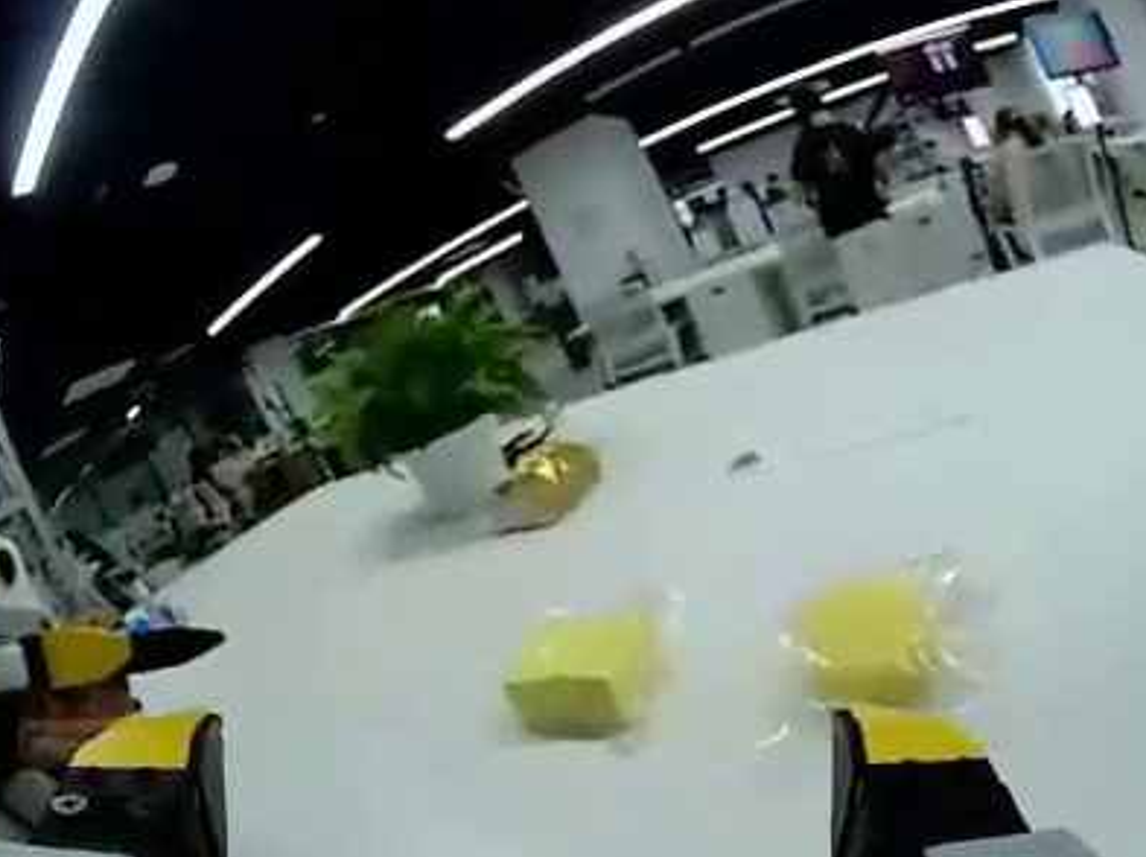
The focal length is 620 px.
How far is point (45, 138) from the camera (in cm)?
186.7
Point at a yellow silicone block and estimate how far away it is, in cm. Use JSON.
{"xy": [584, 677], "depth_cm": 35.7}
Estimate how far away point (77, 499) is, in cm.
467.9
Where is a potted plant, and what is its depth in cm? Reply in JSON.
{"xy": [415, 386], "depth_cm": 86.6}
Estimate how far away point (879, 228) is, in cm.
235.8
